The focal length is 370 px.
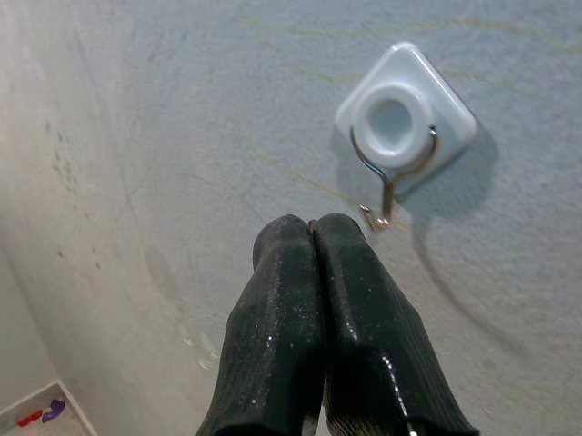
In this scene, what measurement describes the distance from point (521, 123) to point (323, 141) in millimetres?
67

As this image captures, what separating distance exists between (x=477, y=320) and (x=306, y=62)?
4.34 inches

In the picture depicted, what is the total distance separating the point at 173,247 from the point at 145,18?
0.15m

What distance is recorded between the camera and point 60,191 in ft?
1.61

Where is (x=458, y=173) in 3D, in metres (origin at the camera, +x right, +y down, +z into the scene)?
(0.051, -0.011, 0.110)

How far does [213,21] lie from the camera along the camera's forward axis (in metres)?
0.17

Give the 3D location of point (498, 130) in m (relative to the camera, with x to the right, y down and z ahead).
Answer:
(0.058, -0.022, 0.100)

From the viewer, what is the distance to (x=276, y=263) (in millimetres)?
71

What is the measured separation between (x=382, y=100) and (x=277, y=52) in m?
0.06

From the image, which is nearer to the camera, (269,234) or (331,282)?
(331,282)

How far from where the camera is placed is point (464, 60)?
10.0 centimetres

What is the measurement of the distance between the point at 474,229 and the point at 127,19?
0.21 meters

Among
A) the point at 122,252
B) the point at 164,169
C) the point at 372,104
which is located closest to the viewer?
the point at 372,104

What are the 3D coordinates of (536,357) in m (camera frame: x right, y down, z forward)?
(0.077, 0.046, 0.113)

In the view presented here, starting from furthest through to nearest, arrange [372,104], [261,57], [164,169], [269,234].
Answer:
[164,169] > [261,57] > [372,104] > [269,234]

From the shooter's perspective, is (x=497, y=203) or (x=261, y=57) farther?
(x=261, y=57)

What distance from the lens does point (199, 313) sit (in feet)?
0.93

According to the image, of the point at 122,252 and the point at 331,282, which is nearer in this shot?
the point at 331,282

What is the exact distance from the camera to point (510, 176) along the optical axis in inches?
4.00

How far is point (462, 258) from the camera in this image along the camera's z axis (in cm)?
11.7

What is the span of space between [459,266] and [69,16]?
31.1 cm

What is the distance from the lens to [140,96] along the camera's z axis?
9.23 inches

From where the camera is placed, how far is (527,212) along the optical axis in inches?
3.98
